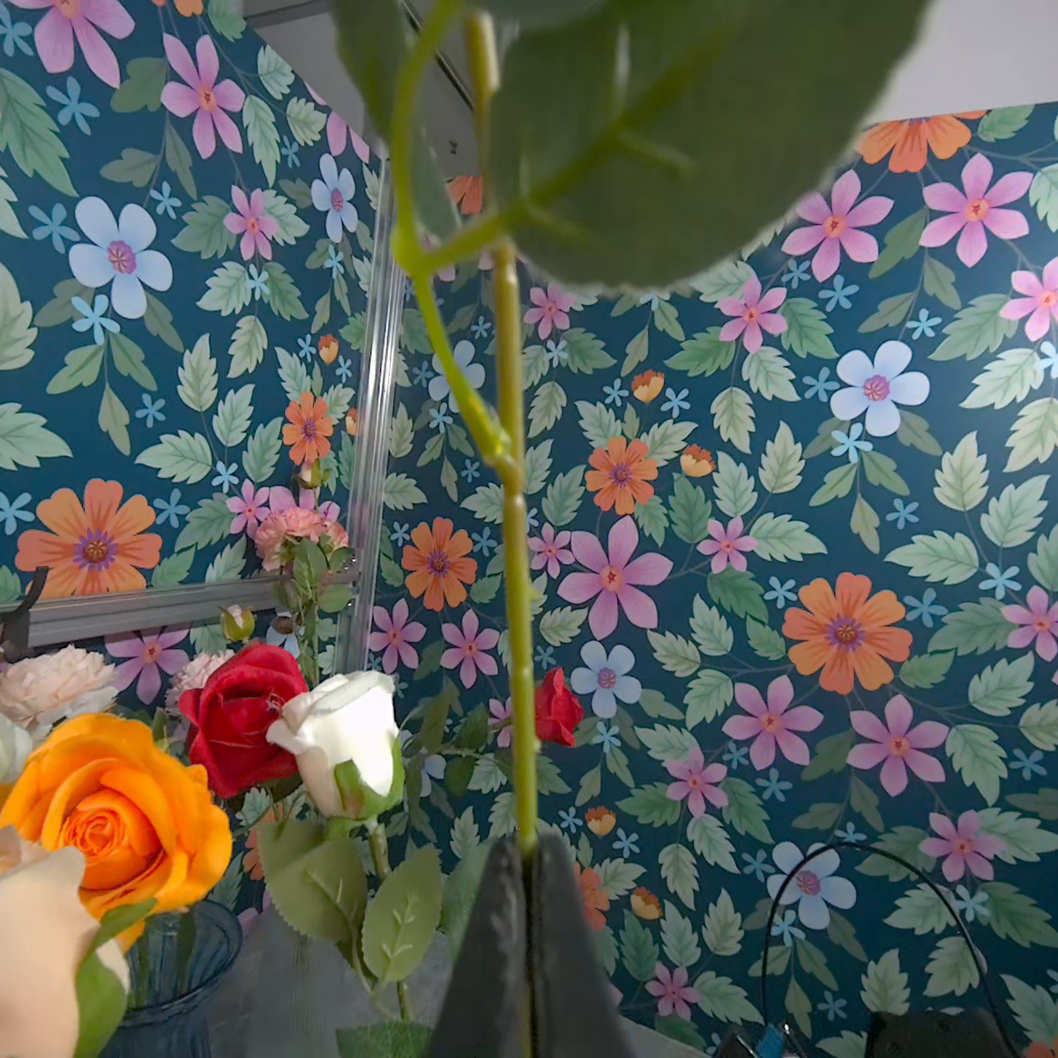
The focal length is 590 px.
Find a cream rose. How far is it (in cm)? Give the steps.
Position in the image: (334, 725)
Edges: (288, 751), (398, 742)
Apparent size = sqrt((398 - 288)^2 + (751 - 742)^2) = 110 px
Real size: about 4.3 cm
Depth = focal length * real size / apparent size = 590 * 4.3 / 110 = 23.1 cm
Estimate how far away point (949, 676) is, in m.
0.595
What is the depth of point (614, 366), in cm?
71.9
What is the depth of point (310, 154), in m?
0.695
